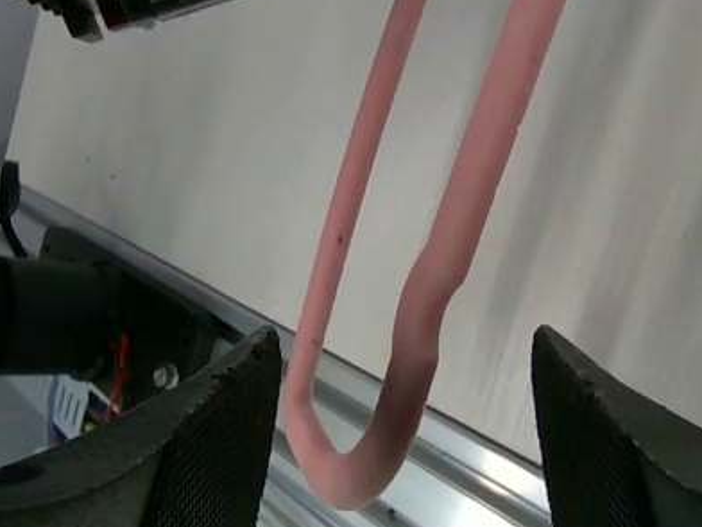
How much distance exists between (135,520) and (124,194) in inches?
15.59

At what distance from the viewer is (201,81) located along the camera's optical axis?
39.9 centimetres

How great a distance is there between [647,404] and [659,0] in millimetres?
164

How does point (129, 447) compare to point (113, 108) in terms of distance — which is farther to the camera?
point (113, 108)

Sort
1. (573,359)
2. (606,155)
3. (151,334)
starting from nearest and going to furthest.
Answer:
(573,359) → (606,155) → (151,334)

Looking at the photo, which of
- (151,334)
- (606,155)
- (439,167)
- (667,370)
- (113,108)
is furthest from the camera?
(113,108)

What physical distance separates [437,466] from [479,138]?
158mm

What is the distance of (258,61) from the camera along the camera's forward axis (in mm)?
362

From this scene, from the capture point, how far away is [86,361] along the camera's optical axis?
1.323 feet

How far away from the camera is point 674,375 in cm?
19.8

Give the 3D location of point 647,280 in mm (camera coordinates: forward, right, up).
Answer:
(208, 91, -5)

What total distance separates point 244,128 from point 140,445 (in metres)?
0.293

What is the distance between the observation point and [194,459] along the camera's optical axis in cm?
9.3

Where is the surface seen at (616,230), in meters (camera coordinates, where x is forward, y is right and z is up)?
(0.216, 0.085, 0.011)

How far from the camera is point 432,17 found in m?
0.281

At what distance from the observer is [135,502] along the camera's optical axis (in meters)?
0.074

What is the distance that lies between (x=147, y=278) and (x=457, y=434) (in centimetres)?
22.0

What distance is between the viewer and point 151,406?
10.5 cm

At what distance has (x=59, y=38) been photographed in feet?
1.788

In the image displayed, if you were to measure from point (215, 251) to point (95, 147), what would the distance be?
16.4 cm

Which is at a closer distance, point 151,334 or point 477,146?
point 477,146

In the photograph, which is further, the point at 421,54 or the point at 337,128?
the point at 337,128

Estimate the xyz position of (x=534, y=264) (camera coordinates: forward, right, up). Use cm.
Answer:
(23.6, 6.3, 0.0)
